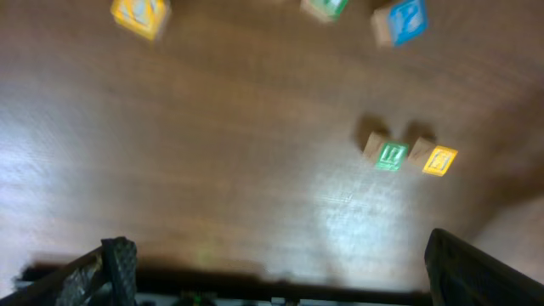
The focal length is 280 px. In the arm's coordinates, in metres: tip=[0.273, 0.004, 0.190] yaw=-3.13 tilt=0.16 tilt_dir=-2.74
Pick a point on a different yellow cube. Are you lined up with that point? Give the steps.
Different yellow cube: at (140, 15)
Where the gripper would land: (242, 110)
Error right in the picture ≈ -0.076 m
Error up in the picture ≈ 0.084 m
Picture right, in the arm's axes = (cos(yaw), sin(yaw)) = (cos(-3.13), sin(-3.13)) = (-1.000, -0.012)
Picture up, in the arm's axes = (-sin(yaw), cos(yaw)) = (0.012, -1.000)
Move = error right × picture right + error up × picture up = -0.076 × (-1.000, -0.012) + 0.084 × (0.012, -1.000) = (0.077, -0.083) m
Goal = tip + move = (0.273, 0.004) + (0.077, -0.083) = (0.350, -0.079) m
Length of the move = √(0.077² + (-0.083)²) = 0.113 m
Lined up (within 0.02 m)? 0.113 ≥ 0.02, so no
